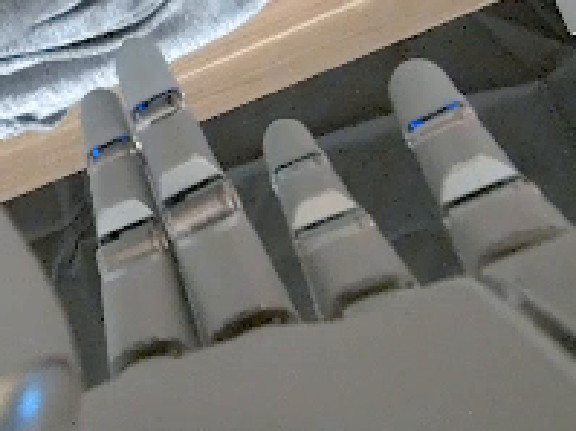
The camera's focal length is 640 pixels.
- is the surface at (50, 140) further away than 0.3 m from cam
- yes
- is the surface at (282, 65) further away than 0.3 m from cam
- yes
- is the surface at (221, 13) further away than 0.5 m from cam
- no
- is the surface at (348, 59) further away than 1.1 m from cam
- no
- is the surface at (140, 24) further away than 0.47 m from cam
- no
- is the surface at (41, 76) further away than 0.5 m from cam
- no
